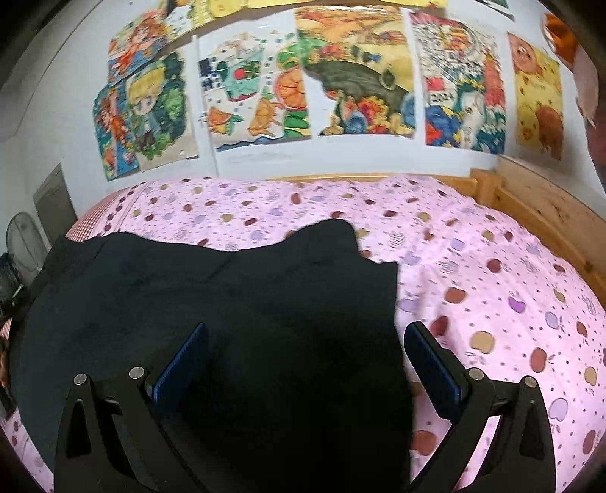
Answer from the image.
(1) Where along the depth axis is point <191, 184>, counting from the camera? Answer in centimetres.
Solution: 41.4 cm
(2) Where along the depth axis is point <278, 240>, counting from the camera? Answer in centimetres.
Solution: 29.6 cm
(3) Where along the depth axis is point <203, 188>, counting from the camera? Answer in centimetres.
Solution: 40.9 cm
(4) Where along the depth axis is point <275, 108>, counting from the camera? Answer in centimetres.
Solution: 47.7 cm
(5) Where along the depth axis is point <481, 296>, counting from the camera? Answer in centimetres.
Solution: 15.1 cm
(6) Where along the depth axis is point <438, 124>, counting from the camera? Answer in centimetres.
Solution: 42.9 cm
